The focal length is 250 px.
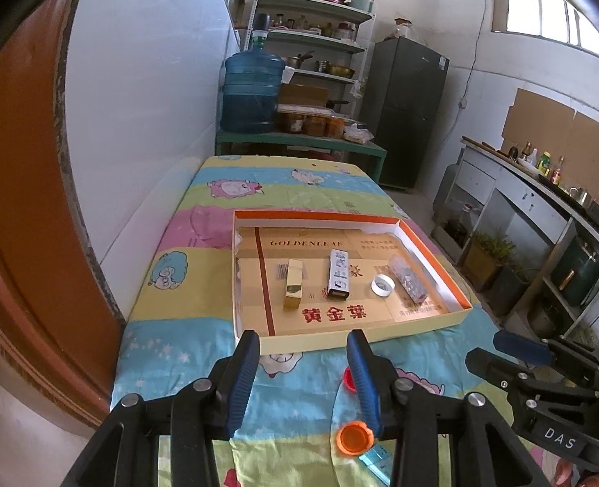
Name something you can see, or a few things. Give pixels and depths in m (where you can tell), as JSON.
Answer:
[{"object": "clear patterned box", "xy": [408, 278]}, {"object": "red cap", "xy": [350, 380]}, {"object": "white Hello Kitty box", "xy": [339, 274], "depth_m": 0.313}, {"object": "orange-rimmed shallow tray", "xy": [335, 330]}, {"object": "light blue packet", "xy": [378, 462], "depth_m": 0.135}, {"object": "orange cap", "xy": [354, 436], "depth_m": 0.161}]

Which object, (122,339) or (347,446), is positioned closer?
(347,446)

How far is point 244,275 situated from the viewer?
0.984 feet

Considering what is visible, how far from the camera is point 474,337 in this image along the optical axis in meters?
0.271

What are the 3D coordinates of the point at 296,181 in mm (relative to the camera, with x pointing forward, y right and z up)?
(601, -7, 151)

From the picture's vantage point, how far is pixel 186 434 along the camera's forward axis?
48mm

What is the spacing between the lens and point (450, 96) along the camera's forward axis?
1769 millimetres

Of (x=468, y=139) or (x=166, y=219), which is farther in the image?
(x=468, y=139)

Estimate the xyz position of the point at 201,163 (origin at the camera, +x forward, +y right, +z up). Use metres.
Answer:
(0.689, -0.291, 0.246)

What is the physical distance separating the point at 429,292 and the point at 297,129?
1.000 m

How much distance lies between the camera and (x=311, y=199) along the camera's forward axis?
1.723 ft

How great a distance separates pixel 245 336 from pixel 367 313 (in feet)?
0.679

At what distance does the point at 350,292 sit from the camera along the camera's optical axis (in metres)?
0.307

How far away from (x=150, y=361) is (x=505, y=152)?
2.153 meters

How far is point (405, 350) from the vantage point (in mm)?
243

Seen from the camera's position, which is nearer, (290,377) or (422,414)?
(422,414)

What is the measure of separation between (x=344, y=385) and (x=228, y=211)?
34.4cm

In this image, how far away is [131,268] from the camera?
0.252m
